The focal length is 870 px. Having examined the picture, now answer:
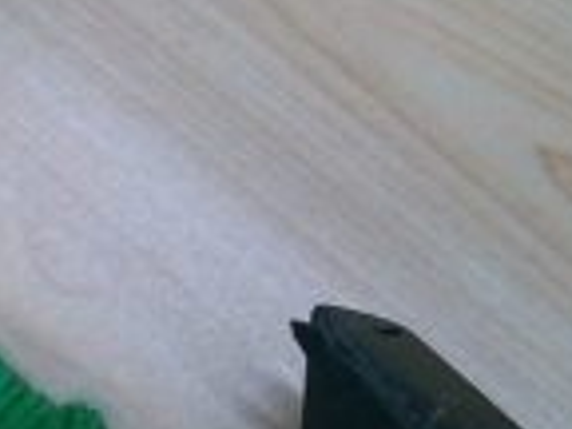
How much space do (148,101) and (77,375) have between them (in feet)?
0.153

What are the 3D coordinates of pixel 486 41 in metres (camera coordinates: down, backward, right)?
(-0.026, -0.151, 0.030)

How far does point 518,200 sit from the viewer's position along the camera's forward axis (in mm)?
137

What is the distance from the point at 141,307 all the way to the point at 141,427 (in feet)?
0.057

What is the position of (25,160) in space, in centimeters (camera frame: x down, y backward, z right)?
(-0.9, -13.0, -4.0)

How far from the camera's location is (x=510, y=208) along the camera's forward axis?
0.136 meters

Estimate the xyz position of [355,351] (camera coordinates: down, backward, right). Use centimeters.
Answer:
(1.3, -8.5, 0.6)

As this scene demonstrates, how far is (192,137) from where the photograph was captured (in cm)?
13.6

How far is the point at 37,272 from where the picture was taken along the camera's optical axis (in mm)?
121

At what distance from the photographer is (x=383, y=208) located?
0.133 m

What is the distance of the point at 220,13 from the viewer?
14.8 centimetres

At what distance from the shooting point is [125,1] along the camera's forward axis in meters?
0.147

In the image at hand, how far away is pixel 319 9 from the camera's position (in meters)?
0.150

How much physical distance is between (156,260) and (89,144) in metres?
0.023

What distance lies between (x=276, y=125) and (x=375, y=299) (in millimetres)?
32

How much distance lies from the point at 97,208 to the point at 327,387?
0.177 ft

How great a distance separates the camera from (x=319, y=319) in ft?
0.306

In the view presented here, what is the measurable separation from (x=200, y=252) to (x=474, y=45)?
0.185ft
